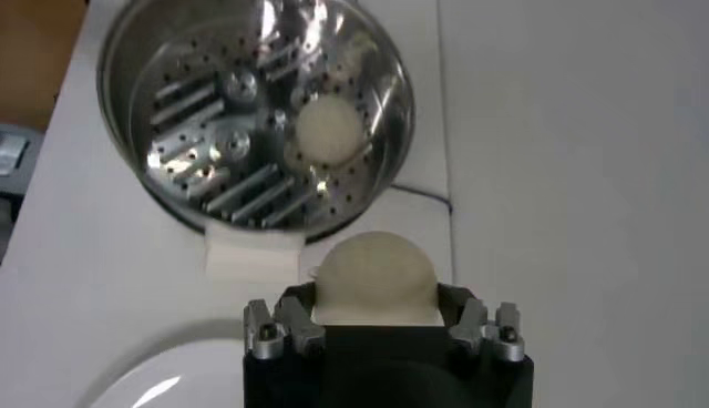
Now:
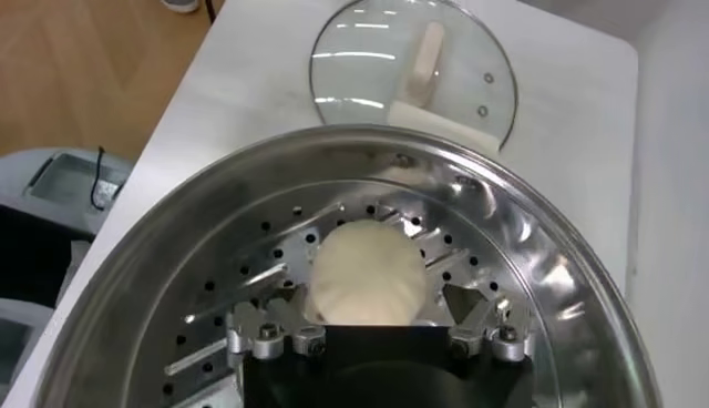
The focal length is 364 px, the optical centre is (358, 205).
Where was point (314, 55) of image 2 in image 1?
out of view
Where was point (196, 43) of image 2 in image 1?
[66, 19]
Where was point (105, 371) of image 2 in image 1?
[117, 118]
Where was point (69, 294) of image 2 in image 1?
[39, 168]
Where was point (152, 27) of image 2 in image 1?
[5, 3]
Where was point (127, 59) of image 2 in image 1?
out of view
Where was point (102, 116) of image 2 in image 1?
out of view
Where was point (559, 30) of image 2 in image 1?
out of view
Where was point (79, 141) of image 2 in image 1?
out of view
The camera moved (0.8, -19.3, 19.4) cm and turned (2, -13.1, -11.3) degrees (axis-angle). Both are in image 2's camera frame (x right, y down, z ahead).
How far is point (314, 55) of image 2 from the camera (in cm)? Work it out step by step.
In image 1: out of view, so can't triangulate
Depth by eye ≈ 48.0 cm
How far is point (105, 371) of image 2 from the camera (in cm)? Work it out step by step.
In image 1: (117, 118)
Lens distortion: small
Corrected for the turn = (117, 118) rotated by (-2, 13.1, 11.3) degrees = (241, 107)
Disparity in y = 107 - 371 = -264 px
Pixels from centre = 107 - 205 = -98 px
Depth = (focal length * move down - pixels from centre * move ahead) / disparity = (364 * (-19.3) - (-98) * 19.4) / (-264) = (-7025.2 - (-1901.2)) / (-264) = -5124 / (-264) = 19.4 cm
